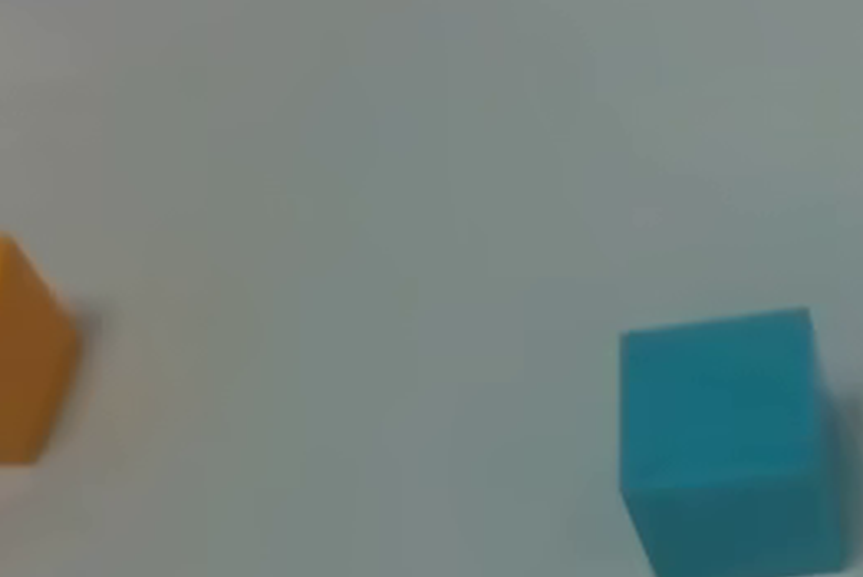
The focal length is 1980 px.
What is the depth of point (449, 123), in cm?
52.1
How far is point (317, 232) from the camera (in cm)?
50.3
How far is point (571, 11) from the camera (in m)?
0.541
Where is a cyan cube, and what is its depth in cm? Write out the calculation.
Pixel: (726, 453)
Edge pixels: (620, 466), (839, 437)
Apparent size = √((839 − 620)² + (466 − 437)²) = 221 px
Physical size ≈ 4.3 cm
Distance from the camera = focal length × physical size ÷ apparent size = 1980 × 4.3 ÷ 221 = 38.5 cm
